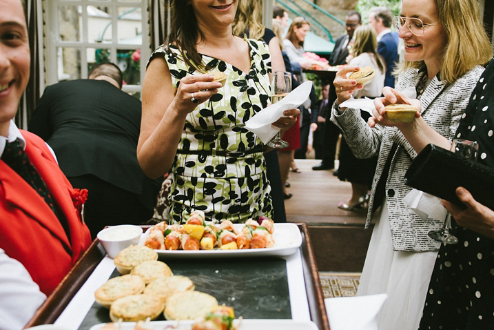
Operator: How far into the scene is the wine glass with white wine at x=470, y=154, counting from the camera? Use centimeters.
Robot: Around 94 centimeters.
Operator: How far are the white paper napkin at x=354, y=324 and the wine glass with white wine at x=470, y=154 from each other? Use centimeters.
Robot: 37 centimeters
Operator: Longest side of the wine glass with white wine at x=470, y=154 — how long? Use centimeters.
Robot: I'd guess 18 centimeters.
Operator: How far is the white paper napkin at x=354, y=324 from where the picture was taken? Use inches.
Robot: I'd say 30 inches.
